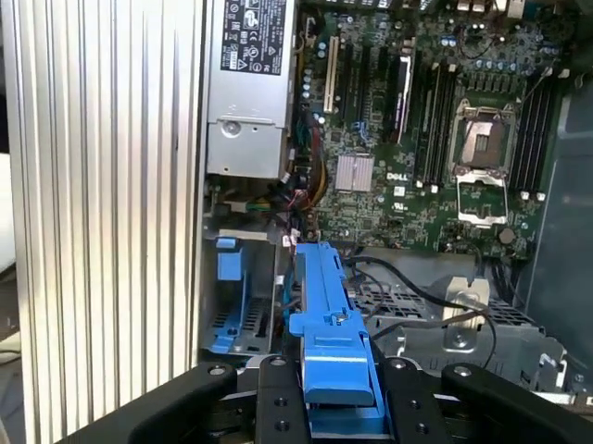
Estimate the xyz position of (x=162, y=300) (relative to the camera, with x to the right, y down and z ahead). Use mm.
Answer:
(-195, 107, 533)

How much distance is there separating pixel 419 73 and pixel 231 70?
0.256 meters

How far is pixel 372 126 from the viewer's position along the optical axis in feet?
1.514

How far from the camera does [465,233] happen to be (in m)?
0.484

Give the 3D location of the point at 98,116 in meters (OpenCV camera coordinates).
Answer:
(-0.270, -0.152, 0.497)

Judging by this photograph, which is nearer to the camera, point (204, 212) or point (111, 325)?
point (204, 212)

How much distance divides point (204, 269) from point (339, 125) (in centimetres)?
24.9

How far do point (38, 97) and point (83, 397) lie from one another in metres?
0.442

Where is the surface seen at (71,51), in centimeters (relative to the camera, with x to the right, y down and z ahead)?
(-29.4, -23.1, 47.5)

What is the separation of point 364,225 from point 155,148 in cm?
30.2

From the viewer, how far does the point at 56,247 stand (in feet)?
1.757

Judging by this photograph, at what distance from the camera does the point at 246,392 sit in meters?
0.104

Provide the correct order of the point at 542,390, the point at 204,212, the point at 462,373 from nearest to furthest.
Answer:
the point at 462,373
the point at 204,212
the point at 542,390

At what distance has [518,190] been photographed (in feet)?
1.544

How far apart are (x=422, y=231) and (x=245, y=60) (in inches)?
12.22

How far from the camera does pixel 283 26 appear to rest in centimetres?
30.5

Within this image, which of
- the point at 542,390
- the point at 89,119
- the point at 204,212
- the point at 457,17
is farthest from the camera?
the point at 89,119

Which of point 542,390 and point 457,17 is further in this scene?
point 457,17

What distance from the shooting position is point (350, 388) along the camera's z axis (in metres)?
0.096

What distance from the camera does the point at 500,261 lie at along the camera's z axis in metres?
0.500

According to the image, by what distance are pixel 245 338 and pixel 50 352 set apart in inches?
14.25

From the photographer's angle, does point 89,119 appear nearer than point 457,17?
No

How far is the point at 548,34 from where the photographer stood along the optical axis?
44.3 cm
